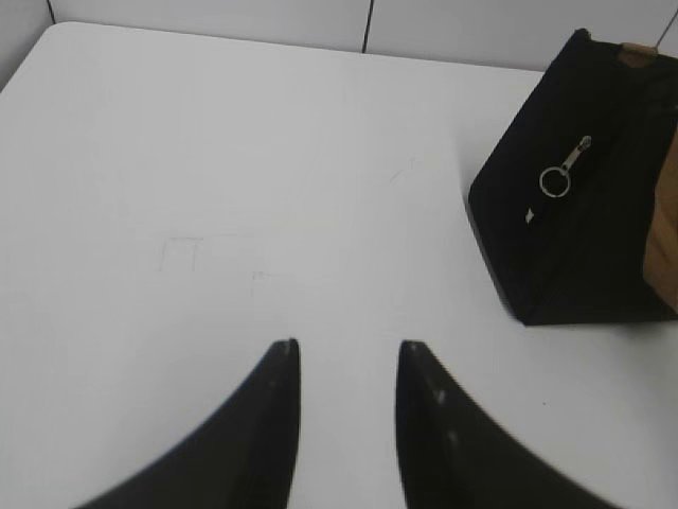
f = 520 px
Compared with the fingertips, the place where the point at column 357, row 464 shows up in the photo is lower.
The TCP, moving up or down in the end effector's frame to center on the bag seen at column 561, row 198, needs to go 3.6 cm down.
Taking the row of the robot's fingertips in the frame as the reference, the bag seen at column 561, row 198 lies above it.
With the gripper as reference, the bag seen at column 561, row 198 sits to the right.
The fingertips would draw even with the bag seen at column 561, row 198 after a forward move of 26.0 cm.
